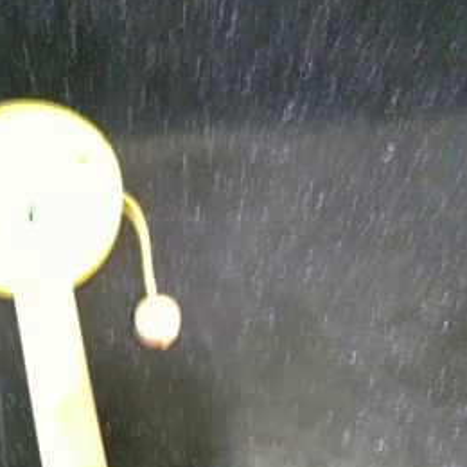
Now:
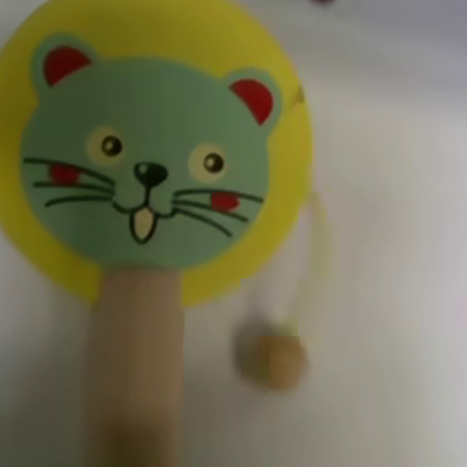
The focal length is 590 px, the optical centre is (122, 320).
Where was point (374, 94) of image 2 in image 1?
out of view
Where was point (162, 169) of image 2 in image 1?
moved
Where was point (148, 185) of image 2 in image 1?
moved
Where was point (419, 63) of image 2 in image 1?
out of view
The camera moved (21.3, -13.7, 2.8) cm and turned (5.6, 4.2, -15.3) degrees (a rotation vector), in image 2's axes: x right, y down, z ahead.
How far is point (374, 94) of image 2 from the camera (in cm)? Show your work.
In image 1: out of view, so can't triangulate
Depth ≈ 15.8 cm
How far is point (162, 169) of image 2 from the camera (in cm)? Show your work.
In image 1: it moved, so can't triangulate
Depth ≈ 9.8 cm
